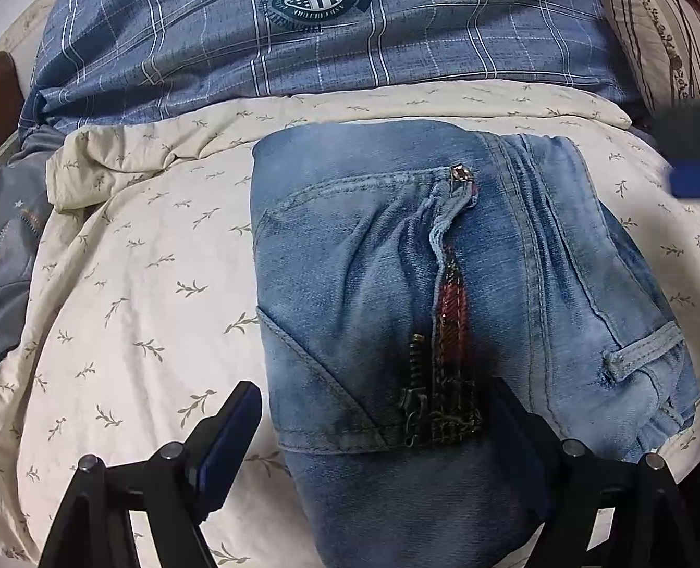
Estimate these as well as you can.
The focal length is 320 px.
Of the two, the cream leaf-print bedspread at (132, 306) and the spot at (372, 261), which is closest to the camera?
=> The spot at (372, 261).
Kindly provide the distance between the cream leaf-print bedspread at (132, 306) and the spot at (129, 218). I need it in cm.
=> 13.6 centimetres.
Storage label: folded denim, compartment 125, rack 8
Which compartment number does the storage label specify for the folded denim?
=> The label specifies compartment 125.
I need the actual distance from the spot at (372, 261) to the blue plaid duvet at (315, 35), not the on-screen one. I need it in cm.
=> 39.0 centimetres.
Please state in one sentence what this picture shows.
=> The picture shows a folded blue denim garment lying on a cream, leaf-patterned fabric, with two black gripper fingers at the lower edge of the view.
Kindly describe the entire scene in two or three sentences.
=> A folded denim garment with visible seams, a belt loop and a dark patterned strip rests on a cream fabric printed with small leaf sprigs. Blue plaid fabric lies along the top of the view, with a brown striped fabric in the upper right corner. Two dark gripper fingers reach in from the bottom, one on the left and one over the denim.
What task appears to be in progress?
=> Folding or handling a denim garment
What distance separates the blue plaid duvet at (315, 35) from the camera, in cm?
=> 32.8 centimetres.
